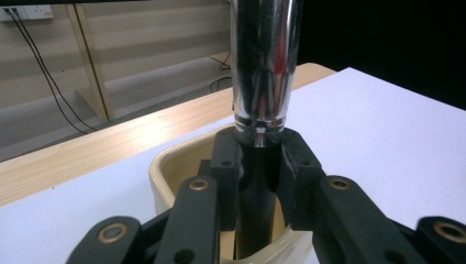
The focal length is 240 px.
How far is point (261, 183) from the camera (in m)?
0.092
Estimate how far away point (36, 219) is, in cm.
20.9
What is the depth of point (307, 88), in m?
0.457
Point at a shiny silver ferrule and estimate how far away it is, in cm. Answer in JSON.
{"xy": [266, 19], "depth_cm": 6.8}
